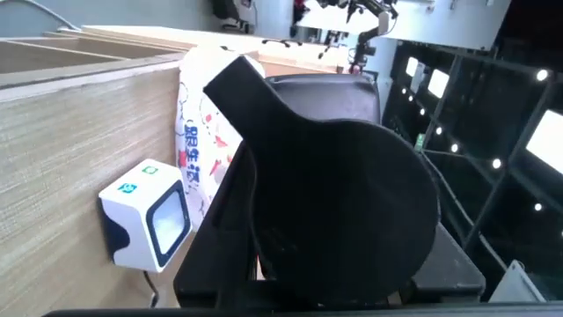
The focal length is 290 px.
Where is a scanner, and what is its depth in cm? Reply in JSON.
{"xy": [145, 224], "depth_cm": 32.4}
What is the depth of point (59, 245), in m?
0.28
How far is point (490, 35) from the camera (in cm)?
440.0
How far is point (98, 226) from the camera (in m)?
0.33
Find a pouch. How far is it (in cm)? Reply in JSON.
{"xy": [201, 128], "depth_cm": 43.7}
